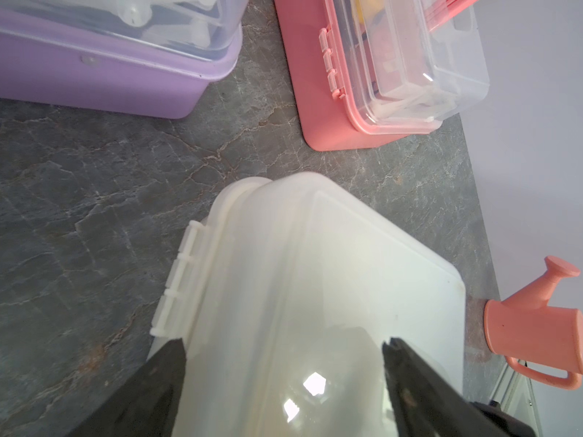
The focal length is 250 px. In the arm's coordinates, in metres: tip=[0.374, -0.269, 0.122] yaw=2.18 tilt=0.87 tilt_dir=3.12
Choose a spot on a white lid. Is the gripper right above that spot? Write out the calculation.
White lid: pixel (192, 28)
Spot straight below the gripper: (279, 354)
Offset right in the picture ≈ -0.036 m
Offset up in the picture ≈ 0.136 m
Picture right, in the arm's axes = (cos(yaw), sin(yaw)) = (cos(2.18), sin(2.18)) = (-0.572, 0.820)
Picture up, in the arm's axes = (-sin(yaw), cos(yaw)) = (-0.820, -0.572)
Move = offset right × picture right + offset up × picture up = -0.036 × (-0.572, 0.820) + 0.136 × (-0.820, -0.572) = (-0.091, -0.107) m
New position = tip + move = (0.374, -0.269) + (-0.091, -0.107) = (0.283, -0.376) m
Distance to move = √((-0.091)² + (-0.107)²) = 0.140 m
Lined up (within 0.02 m)? 0.140 ≥ 0.02, so no
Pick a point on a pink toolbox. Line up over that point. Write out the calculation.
Pink toolbox: pixel (384, 76)
Spot straight below the gripper: (279, 354)
Offset right in the picture ≈ 0.107 m
Offset up in the picture ≈ 0.169 m
Picture right, in the arm's axes = (cos(yaw), sin(yaw)) = (cos(2.18), sin(2.18)) = (-0.572, 0.820)
Picture up, in the arm's axes = (-sin(yaw), cos(yaw)) = (-0.820, -0.572)
Move = offset right × picture right + offset up × picture up = 0.107 × (-0.572, 0.820) + 0.169 × (-0.820, -0.572) = (-0.200, -0.009) m
New position = tip + move = (0.374, -0.269) + (-0.200, -0.009) = (0.174, -0.278) m
Distance to move = √((-0.200)² + (-0.009)²) = 0.200 m
Lined up already (within 0.02 m)? 0.200 ≥ 0.02, so no
